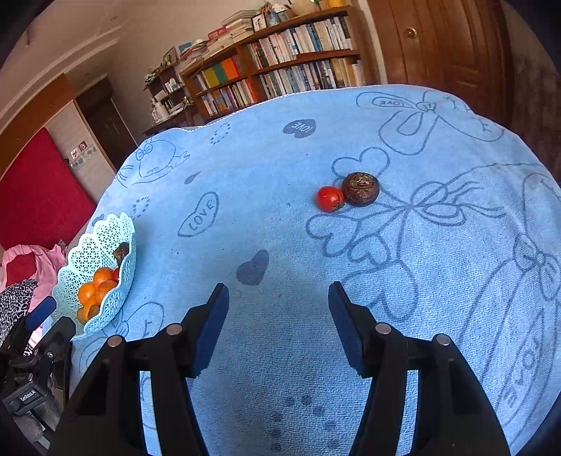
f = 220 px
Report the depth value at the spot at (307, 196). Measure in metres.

approximately 0.24 m

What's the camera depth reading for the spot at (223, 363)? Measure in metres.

approximately 0.14 m

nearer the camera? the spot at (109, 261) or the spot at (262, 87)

the spot at (109, 261)

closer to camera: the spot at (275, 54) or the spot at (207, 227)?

the spot at (207, 227)

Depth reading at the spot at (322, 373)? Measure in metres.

approximately 0.12 m

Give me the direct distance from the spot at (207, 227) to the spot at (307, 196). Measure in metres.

approximately 0.13 m

